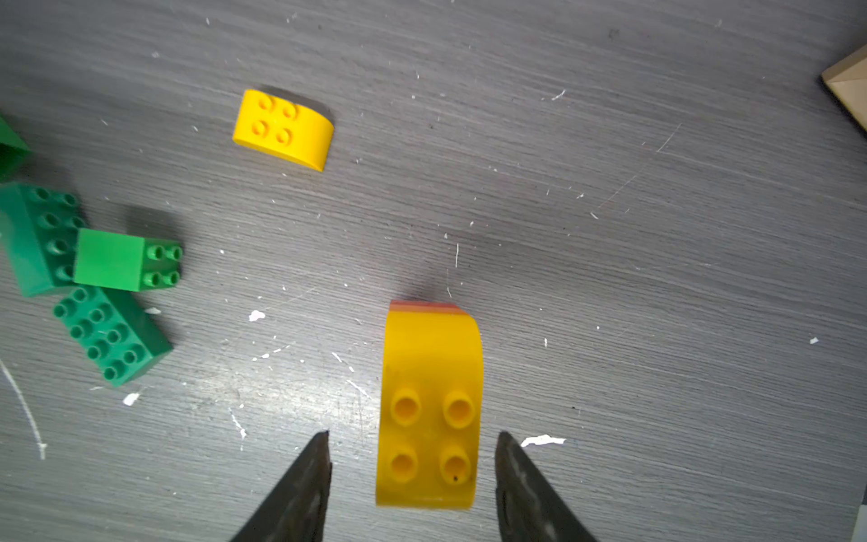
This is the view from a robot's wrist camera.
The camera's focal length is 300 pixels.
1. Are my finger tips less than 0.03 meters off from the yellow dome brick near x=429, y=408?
Yep
